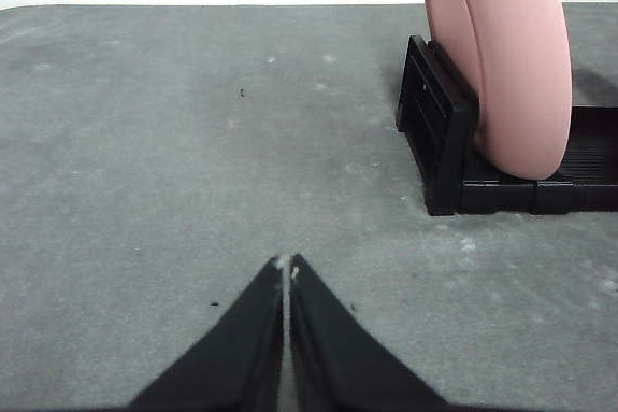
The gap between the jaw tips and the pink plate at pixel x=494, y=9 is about 17.5 centimeters.
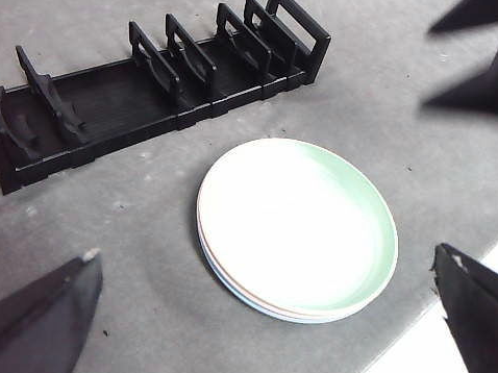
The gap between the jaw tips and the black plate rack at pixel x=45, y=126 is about 44.9 centimeters.
